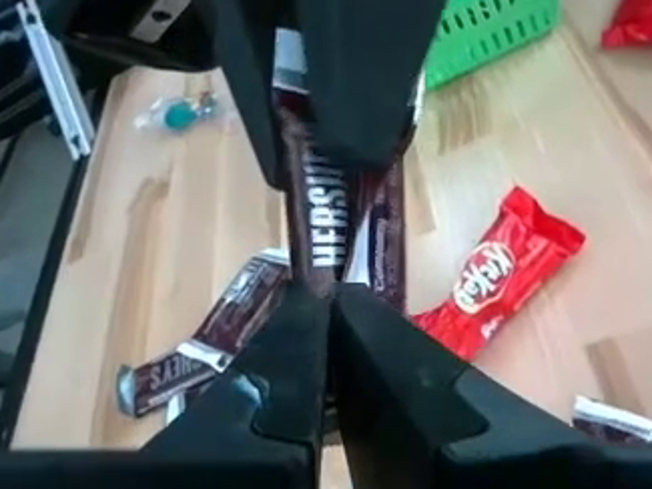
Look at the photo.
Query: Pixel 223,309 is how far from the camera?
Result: around 338 mm
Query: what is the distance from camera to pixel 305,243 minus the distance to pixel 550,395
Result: around -141 mm
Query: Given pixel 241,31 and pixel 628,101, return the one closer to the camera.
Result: pixel 241,31
